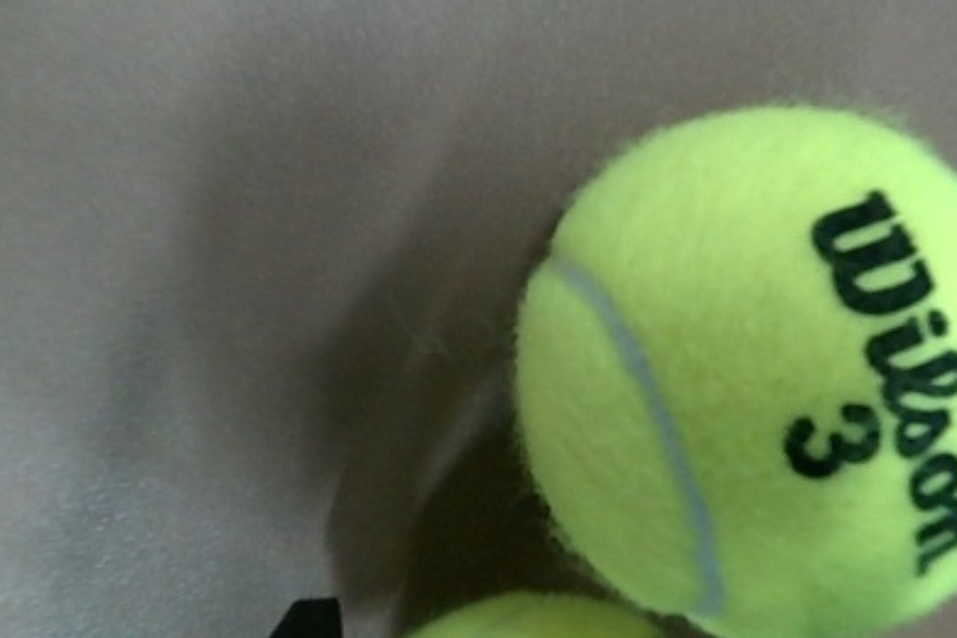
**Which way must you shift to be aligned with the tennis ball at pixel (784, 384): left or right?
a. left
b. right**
b

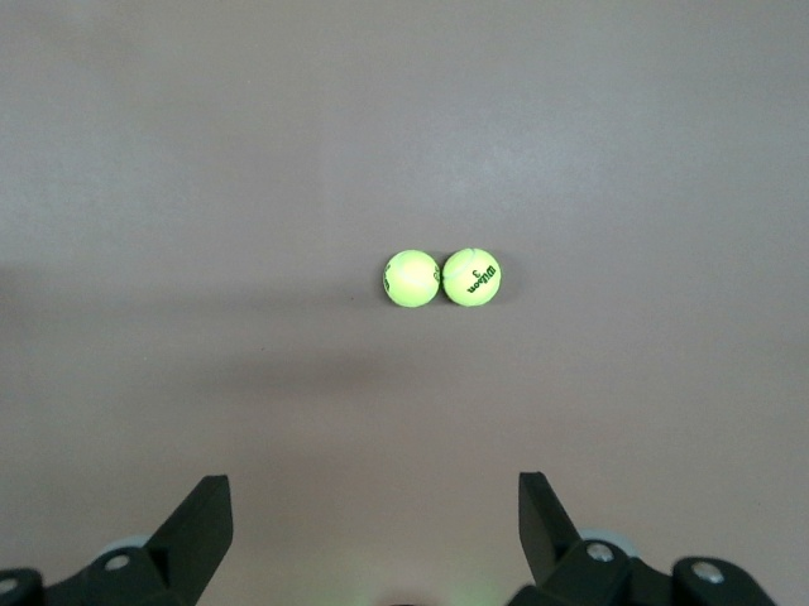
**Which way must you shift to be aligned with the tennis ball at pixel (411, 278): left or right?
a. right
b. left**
a

